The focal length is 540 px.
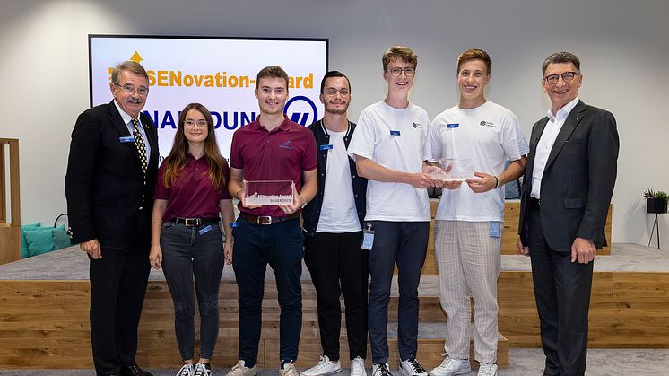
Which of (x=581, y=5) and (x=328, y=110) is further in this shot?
(x=581, y=5)

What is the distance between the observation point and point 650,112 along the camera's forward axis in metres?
6.51

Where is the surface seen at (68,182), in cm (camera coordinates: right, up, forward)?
(-130, 3, 262)

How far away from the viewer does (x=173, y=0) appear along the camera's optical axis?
20.0 feet

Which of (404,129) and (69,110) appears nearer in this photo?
(404,129)

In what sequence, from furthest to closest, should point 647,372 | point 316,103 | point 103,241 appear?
1. point 316,103
2. point 647,372
3. point 103,241

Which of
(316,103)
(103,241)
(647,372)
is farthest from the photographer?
(316,103)

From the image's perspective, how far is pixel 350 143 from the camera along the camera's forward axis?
2.87 metres

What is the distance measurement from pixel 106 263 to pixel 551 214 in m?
2.23

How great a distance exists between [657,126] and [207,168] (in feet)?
19.5

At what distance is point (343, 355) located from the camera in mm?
3201

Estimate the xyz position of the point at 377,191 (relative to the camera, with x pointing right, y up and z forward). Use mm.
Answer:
(231, -19, 2850)

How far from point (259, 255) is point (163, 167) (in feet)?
2.24

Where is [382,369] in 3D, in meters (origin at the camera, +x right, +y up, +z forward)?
(0.26, -0.97, 2.88)

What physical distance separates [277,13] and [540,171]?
4.27m

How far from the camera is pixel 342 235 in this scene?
9.34 feet

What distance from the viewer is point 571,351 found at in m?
2.62

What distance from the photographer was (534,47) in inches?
250

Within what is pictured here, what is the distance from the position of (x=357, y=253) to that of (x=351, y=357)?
1.96ft

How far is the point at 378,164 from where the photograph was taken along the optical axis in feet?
9.21

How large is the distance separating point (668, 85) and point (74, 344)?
6.86 m

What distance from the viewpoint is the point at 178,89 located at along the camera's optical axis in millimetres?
5949
